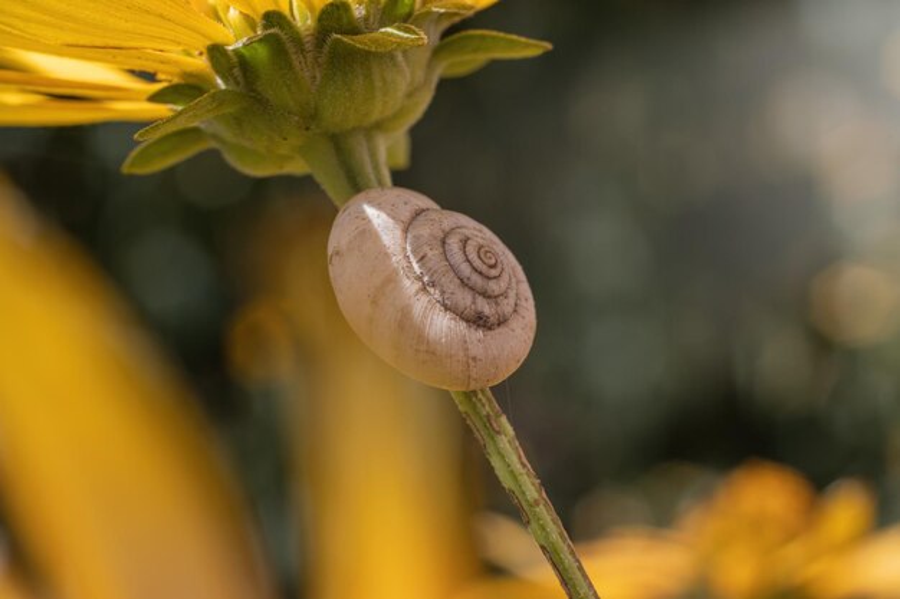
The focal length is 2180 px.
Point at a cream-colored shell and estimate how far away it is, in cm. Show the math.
Pixel: (430, 290)
Endpoints: (341, 211), (518, 367)
Size in pixels = √((518 − 341)² + (367 − 211)²) = 236 px
Physical size ≈ 1.2 cm
Depth = focal length × physical size / size in pixels = 2180 × 1.2 / 236 = 11.1 cm
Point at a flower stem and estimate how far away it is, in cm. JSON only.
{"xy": [347, 163], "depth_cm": 12.8}
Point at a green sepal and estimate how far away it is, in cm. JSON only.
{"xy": [482, 50], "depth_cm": 13.2}
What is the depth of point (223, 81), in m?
0.129
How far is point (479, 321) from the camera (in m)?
0.115
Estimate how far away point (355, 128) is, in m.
0.129
